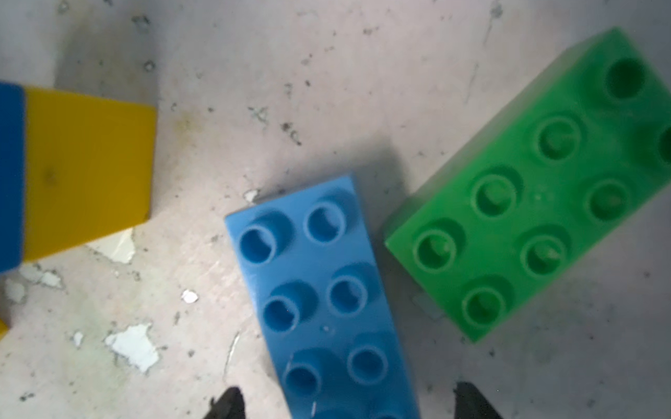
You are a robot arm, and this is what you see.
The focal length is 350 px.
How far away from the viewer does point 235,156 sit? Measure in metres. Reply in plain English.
I'd estimate 0.102 m.

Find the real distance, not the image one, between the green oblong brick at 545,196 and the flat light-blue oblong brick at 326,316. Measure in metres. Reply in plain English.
Best guess: 0.056 m.

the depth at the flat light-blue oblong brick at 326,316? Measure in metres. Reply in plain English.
Maybe 0.086 m.

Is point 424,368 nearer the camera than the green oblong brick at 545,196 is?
no

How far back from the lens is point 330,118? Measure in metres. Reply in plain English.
About 0.098 m from the camera.

